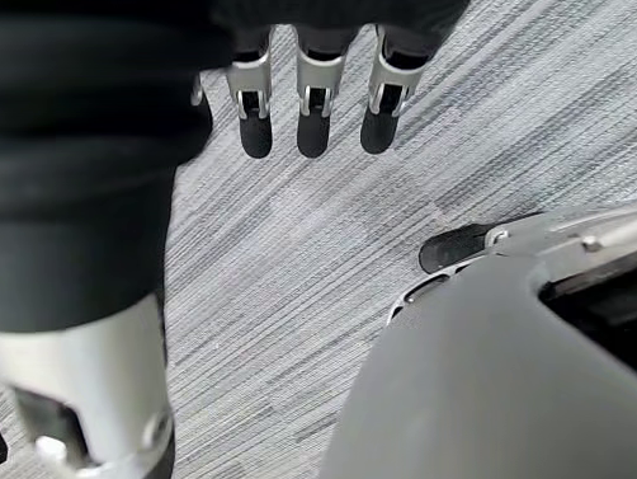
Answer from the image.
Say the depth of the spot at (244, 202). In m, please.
0.603
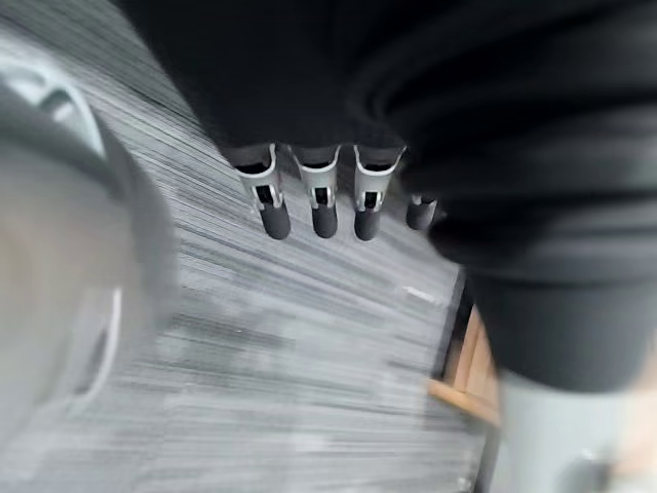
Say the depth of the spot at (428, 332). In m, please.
0.841
